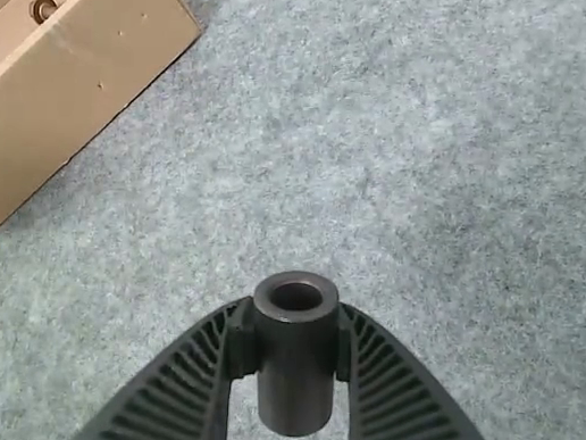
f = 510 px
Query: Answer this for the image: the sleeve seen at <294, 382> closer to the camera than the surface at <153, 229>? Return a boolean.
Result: True
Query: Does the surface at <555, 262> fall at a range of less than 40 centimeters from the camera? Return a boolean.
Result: True
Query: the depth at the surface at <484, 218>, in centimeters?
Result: 22.2
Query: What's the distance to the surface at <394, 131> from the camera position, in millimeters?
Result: 254
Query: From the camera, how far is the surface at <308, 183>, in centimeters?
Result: 26.2
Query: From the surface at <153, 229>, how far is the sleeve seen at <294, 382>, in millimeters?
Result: 186
